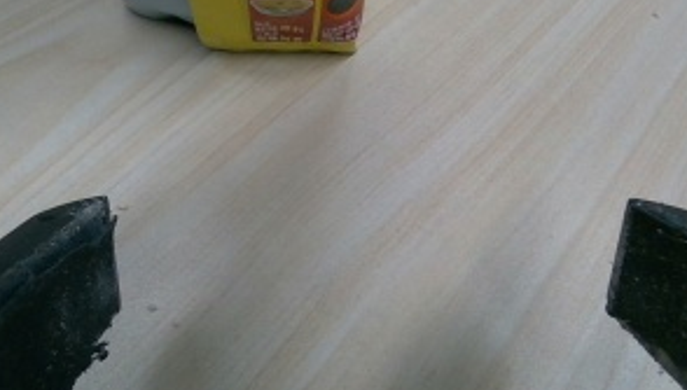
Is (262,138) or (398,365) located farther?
(262,138)

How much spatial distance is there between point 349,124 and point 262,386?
74 mm

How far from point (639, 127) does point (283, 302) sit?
0.12 meters

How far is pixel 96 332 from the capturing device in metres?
0.08

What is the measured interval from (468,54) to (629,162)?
57mm

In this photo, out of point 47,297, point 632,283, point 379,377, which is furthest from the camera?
point 379,377

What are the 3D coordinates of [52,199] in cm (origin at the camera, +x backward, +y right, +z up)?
(-12.7, -7.5, -0.1)

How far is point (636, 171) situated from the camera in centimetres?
14.9

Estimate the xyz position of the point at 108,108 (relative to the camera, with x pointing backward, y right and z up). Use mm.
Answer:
(-141, -67, 25)

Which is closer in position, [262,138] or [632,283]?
[632,283]

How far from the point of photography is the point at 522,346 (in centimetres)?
12.2

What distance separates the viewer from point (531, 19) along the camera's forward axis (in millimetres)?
174

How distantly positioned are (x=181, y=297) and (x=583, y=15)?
16.0cm

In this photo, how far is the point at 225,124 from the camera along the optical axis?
14.2 centimetres

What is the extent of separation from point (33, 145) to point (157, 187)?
3.7 centimetres

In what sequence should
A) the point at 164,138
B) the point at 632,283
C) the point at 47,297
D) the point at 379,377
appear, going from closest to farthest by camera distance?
the point at 47,297, the point at 632,283, the point at 379,377, the point at 164,138

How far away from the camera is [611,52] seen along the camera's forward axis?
0.17 meters

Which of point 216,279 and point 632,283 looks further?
point 216,279

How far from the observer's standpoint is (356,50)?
157mm

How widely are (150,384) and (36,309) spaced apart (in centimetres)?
5.3

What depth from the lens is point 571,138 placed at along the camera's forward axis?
0.15 m

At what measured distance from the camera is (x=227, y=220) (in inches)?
5.09

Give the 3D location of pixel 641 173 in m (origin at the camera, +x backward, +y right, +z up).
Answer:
(-0.149, 0.085, 0.006)
